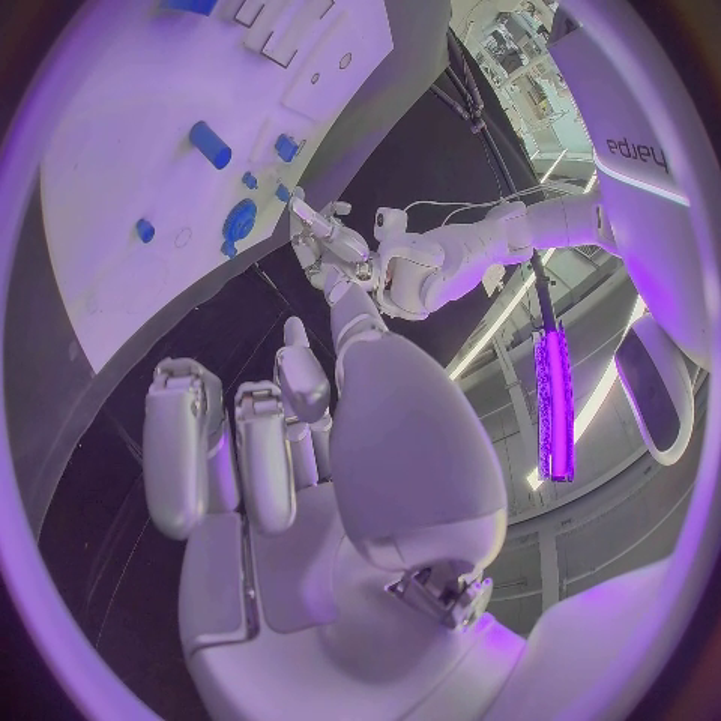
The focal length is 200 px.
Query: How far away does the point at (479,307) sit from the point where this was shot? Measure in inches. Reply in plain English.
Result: I'd estimate 42.5 inches.
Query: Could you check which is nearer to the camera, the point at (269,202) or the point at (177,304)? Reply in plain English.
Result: The point at (177,304), it seems.
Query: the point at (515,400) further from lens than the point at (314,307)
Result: Yes.
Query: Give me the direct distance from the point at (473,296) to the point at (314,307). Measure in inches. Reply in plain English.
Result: Around 36.3 inches.
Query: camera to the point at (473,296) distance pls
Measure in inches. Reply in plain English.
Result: The camera is 41.5 inches from the point at (473,296).
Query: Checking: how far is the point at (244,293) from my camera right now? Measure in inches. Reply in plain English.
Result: Around 34.2 inches.
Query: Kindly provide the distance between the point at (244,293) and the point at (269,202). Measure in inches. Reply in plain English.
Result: Around 26.8 inches.
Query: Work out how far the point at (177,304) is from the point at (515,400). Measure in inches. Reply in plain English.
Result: Looks like 108.4 inches.
